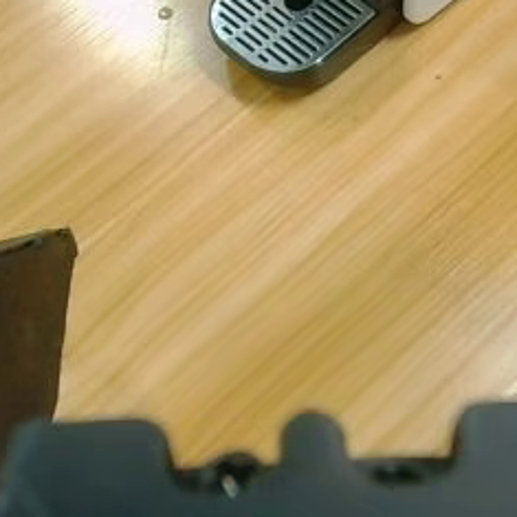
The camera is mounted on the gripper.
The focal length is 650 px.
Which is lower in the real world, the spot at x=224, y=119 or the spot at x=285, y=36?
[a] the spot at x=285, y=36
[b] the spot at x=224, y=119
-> [b]
